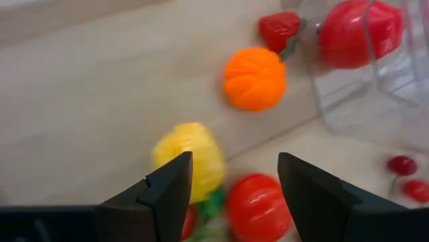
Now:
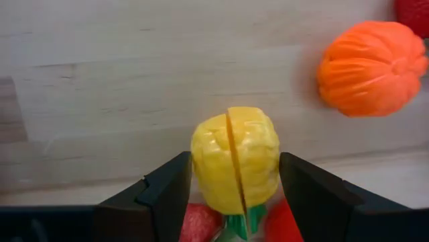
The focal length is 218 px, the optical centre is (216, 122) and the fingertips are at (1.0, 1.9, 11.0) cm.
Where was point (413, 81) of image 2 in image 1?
[280, 80]
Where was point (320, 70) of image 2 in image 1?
[225, 86]
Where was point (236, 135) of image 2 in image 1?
[185, 146]
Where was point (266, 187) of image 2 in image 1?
[214, 177]
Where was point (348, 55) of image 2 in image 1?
[236, 75]
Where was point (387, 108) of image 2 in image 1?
[270, 102]
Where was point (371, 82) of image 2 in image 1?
[253, 88]
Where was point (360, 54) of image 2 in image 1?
[241, 72]
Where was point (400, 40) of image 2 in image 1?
[261, 58]
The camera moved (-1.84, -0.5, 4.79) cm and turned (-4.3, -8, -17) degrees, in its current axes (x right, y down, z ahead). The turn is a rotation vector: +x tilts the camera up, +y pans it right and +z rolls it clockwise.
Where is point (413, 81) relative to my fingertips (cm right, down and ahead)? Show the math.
Same point in image 1: (280, 80)
Lens distortion: small
Without the rotation = (280, 80) rotated by (4.3, 8, 17) degrees = (328, 87)
Parallax in x = 328 - 413 = -85 px
Pixels from centre = 328 - 216 = 112 px
Depth = (focal length · move right - pixels from centre · move ahead) / parallax = (218 · (-1.84) - 112 · 4.79) / (-85) = (-401.12 - 536.48) / (-85) = -937.6 / (-85) = 11.0 cm
Right of the camera ≈ 10.1 cm
Down from the camera ≈ -2.1 cm
From the fingertips = (right, down, depth) - fingertips = (10.1, -2.1, 11.0) - (1.0, 1.9, 11.0) = (9.1, -4.0, 0.0) cm
Between the fingers? no
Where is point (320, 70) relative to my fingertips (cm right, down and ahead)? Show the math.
Same point in image 1: (225, 86)
Lens distortion: small
Without the rotation = (225, 86) rotated by (4.3, 8, 17) degrees = (269, 77)
Parallax in x = 269 - 320 = -51 px
Pixels from centre = 269 - 216 = 53 px
Depth = (focal length · move right - pixels from centre · move ahead) / parallax = (218 · (-1.84) - 53 · 4.79) / (-51) = (-401.12 - 253.87) / (-51) = -654.99 / (-51) = 12.8 cm
Right of the camera = (x - centre x) · depth / focal length = (320 - 216) · 12.8 / 218 = 6.1 cm
Down from the camera = (y - centre y) · depth / focal length = (70 - 122) · 12.8 / 218 = -3.1 cm
From the fingertips = (right, down, depth) - fingertips = (6.1, -3.1, 12.8) - (1.0, 1.9, 11.0) = (5.1, -5.0, 1.8) cm
Between the fingers? no
